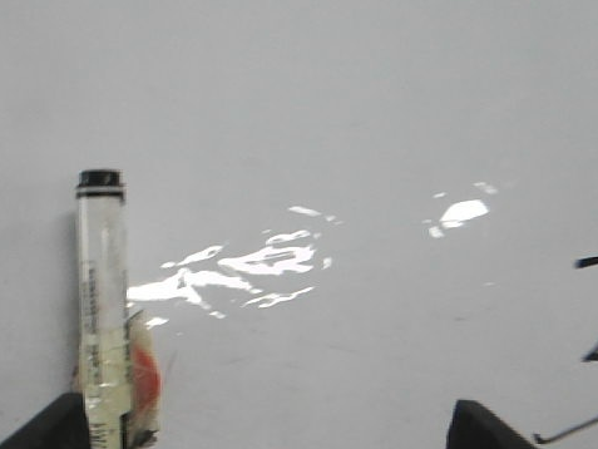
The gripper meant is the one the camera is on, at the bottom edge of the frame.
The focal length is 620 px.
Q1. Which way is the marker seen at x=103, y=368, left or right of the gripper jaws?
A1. Left, judging by the image.

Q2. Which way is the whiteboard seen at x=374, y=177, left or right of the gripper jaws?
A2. Right, judging by the image.

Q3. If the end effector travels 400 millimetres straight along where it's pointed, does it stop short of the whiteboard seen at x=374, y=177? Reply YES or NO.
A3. NO

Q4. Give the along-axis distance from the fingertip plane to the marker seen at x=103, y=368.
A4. Close to 7.4 centimetres.

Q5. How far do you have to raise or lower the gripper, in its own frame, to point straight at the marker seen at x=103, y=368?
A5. It's 2.7 centimetres down in the gripper's frame.

